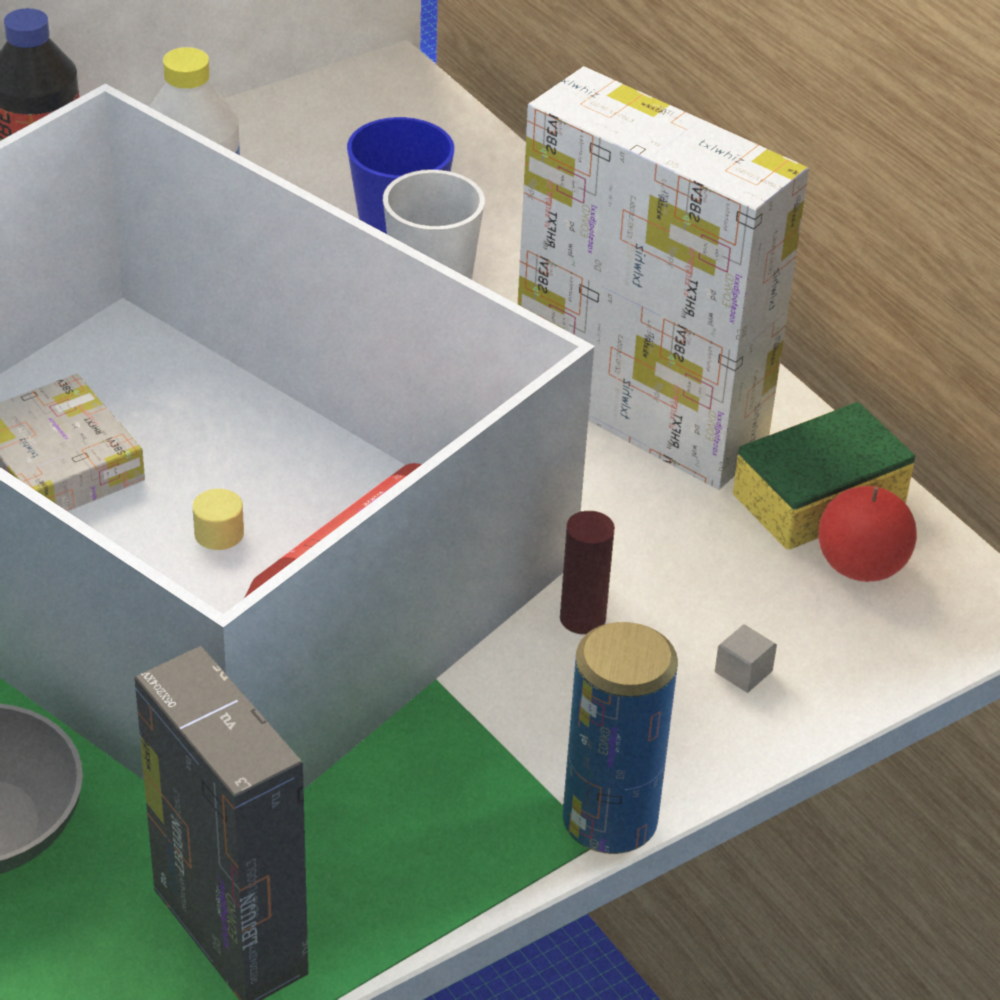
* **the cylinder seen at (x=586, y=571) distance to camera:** 1.4 meters
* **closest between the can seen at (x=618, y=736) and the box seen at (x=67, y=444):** the can
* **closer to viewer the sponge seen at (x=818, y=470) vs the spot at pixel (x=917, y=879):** the sponge seen at (x=818, y=470)
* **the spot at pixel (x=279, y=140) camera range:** 1.8 meters
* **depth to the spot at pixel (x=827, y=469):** 1.5 meters
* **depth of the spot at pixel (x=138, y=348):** 1.6 meters
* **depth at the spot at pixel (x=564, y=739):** 1.4 meters
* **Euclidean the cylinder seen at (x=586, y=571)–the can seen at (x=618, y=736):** 0.2 meters
